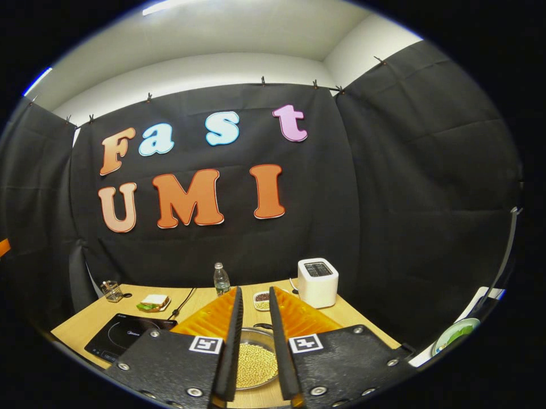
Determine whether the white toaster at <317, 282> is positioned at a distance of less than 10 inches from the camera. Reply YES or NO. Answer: NO
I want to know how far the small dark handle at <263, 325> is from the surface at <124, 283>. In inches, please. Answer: 36.6
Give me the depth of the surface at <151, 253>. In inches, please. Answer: 31.2
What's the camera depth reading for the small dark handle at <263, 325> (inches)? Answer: 18.6
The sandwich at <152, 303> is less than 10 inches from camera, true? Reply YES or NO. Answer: NO
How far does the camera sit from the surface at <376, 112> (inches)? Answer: 31.3
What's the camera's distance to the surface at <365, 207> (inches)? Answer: 38.0
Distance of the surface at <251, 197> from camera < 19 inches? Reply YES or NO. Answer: NO
